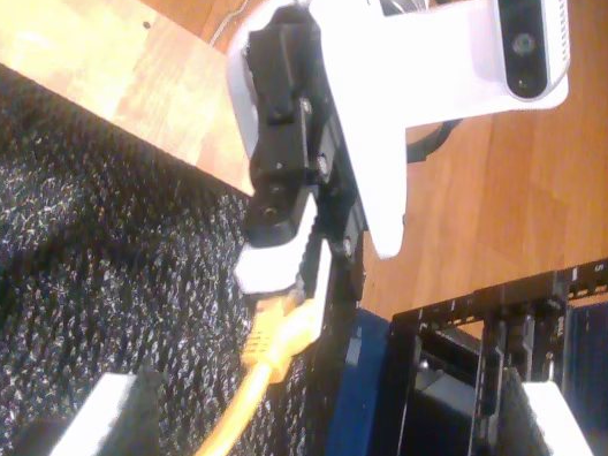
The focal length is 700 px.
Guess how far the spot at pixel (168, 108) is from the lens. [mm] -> I'd estimate 712 mm.
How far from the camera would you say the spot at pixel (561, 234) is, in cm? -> Maybe 245 cm.
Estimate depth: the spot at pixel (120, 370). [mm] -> The depth is 513 mm.
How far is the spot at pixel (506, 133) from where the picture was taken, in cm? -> About 241 cm.
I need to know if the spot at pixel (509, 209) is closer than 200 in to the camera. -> Yep
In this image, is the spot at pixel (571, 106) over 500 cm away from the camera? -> Nope
